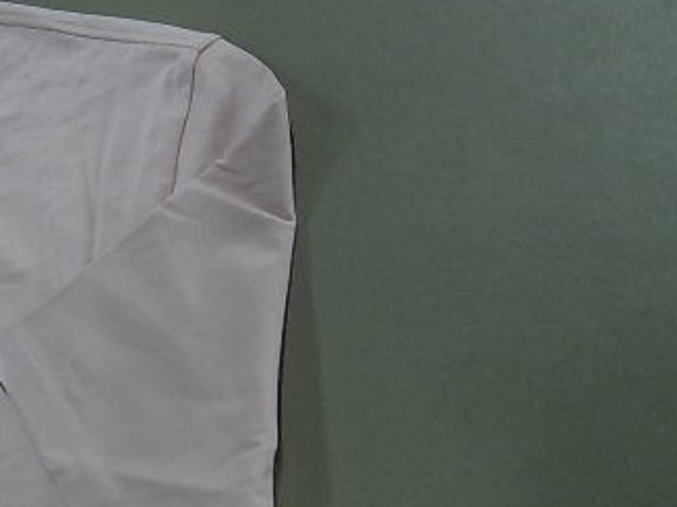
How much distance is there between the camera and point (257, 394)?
1.157 ft

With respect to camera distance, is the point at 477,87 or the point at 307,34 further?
the point at 307,34

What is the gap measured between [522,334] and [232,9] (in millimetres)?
186

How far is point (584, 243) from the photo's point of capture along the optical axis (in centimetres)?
33.4

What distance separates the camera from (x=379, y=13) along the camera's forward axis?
0.384m

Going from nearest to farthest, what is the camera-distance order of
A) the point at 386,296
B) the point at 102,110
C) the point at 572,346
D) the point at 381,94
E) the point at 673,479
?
the point at 673,479 → the point at 572,346 → the point at 386,296 → the point at 381,94 → the point at 102,110

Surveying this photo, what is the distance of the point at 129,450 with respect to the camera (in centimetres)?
36.2

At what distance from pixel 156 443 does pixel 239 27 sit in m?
0.176

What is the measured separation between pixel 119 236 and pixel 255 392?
0.302 ft

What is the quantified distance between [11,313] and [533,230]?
21.7 cm

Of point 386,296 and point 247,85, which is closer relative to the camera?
point 386,296

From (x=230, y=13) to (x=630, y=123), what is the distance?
17.0cm

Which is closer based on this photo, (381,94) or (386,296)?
(386,296)

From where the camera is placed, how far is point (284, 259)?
0.365 m

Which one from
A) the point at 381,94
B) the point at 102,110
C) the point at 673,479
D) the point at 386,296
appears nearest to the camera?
the point at 673,479

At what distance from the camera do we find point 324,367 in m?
0.350

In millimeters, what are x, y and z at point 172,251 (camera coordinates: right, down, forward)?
(-67, -1, 381)

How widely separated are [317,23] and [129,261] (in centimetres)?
12.4

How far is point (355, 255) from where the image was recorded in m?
0.358

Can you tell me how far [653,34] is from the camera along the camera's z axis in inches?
13.66

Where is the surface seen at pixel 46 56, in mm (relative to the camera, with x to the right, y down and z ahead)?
(-134, -90, 432)

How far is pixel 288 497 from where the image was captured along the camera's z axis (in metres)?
0.341

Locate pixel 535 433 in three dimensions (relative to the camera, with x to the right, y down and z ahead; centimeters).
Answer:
(6.4, 5.9, 32.1)
